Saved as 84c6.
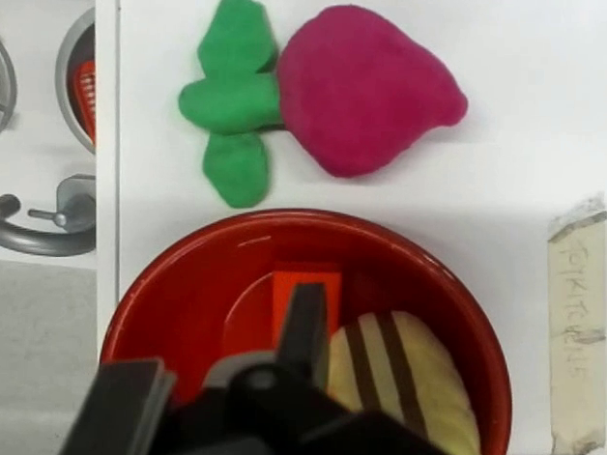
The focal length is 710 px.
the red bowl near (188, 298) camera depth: 30 centimetres
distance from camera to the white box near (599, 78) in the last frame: 27 centimetres
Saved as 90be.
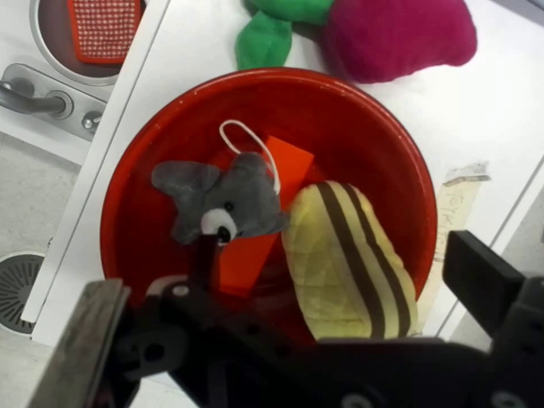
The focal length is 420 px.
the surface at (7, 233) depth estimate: 104 centimetres
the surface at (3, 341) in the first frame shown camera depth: 134 centimetres
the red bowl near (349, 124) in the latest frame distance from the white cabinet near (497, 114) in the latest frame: 11 centimetres
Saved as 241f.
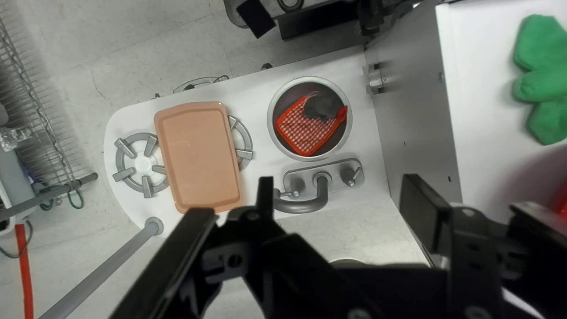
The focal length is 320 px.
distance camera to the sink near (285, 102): 63 centimetres
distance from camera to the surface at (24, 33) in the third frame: 117 centimetres
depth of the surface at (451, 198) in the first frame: 30 centimetres
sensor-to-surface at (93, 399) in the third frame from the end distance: 11 centimetres
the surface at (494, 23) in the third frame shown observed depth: 22 centimetres
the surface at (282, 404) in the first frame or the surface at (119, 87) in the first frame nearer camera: The surface at (282, 404) in the first frame
